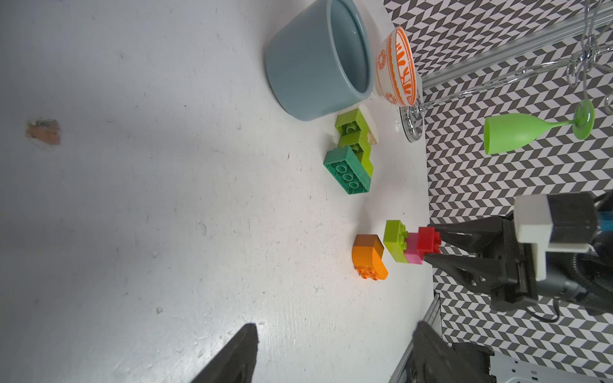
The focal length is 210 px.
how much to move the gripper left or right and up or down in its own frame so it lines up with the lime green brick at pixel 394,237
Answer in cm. It's 9.3cm right and 7.7cm down in the gripper's frame.
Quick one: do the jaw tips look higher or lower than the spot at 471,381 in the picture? The jaw tips are higher in the picture.
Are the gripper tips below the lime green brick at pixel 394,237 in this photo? Yes.
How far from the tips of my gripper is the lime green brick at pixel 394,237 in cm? I'd put it at 21.5cm.
